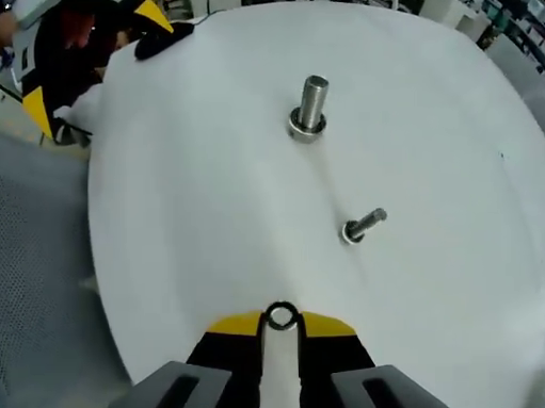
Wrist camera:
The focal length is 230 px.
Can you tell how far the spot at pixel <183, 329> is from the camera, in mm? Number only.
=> 154
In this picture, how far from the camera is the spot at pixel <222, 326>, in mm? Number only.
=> 84
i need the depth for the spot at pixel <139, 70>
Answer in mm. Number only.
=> 262
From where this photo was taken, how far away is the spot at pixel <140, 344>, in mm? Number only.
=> 147
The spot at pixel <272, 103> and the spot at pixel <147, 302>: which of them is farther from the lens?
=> spot at pixel <272, 103>
